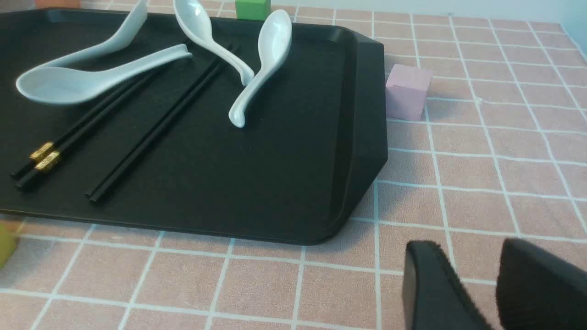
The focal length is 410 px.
Does the point at (404, 220) lie beyond 74 cm of the camera?
Answer:
no
In this picture, how far from the camera is the point at (476, 176)? Reply in plain English.
Answer:
It's 33.5 cm away.
In three-dimensional space, how far apart are the point at (432, 163) and the point at (84, 200)? Reply in plain English.
Answer:
27.2 cm or so.
